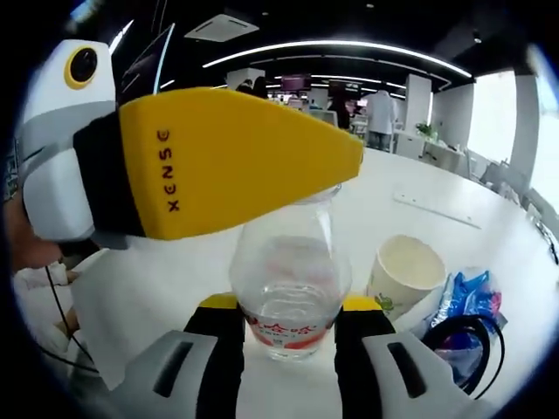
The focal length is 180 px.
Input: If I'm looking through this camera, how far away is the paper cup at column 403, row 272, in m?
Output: 0.152
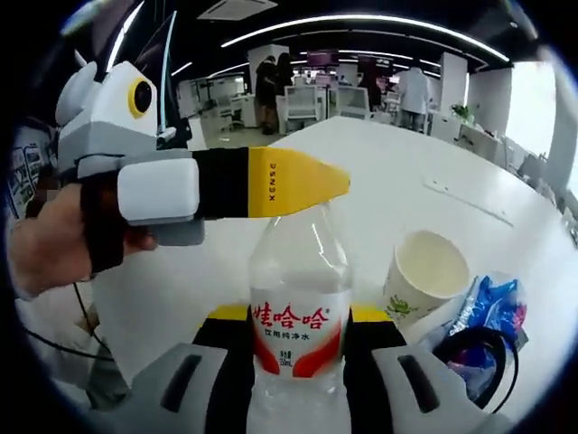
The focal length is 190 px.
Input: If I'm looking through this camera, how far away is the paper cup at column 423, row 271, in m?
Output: 0.143
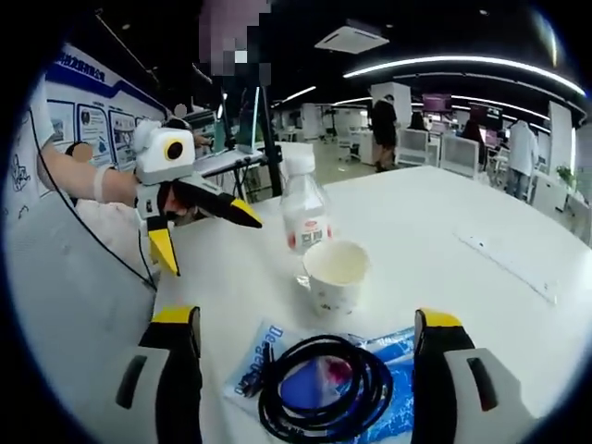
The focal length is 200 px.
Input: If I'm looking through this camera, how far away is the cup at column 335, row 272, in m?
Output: 0.194
